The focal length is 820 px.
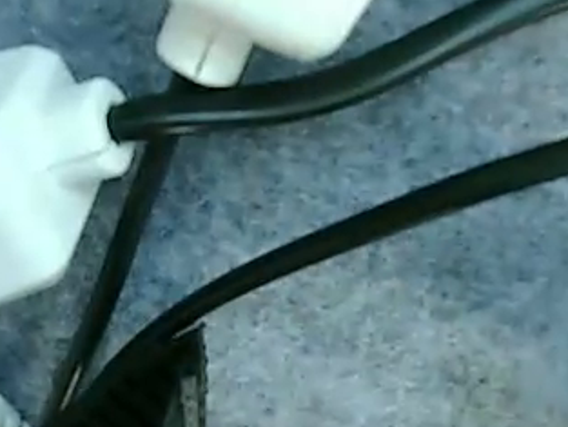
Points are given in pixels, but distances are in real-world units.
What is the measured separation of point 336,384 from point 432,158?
44 millimetres

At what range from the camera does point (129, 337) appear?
141 mm

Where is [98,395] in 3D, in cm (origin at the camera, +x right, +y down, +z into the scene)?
(-2.6, 2.5, 11.1)

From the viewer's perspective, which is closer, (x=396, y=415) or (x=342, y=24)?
(x=342, y=24)

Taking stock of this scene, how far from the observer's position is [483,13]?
0.385 ft

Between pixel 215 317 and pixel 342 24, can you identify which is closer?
pixel 342 24

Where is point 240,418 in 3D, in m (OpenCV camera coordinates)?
(-0.008, 0.037, 0.147)

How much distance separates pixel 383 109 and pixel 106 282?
0.053 m

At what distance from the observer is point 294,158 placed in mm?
133

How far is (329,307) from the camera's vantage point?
0.141 metres

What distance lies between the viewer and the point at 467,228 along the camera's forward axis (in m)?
0.135

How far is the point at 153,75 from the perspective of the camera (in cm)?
12.8

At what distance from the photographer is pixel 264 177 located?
13.4cm

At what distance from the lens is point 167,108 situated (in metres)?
0.096

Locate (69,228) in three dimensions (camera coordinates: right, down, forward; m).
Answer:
(-0.025, 0.002, 0.094)

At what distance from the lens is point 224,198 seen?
0.135m

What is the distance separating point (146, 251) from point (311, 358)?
0.113 ft

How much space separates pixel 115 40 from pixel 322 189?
1.57 inches

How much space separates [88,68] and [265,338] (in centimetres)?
5.5

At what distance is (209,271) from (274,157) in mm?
23

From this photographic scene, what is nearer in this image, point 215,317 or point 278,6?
point 278,6
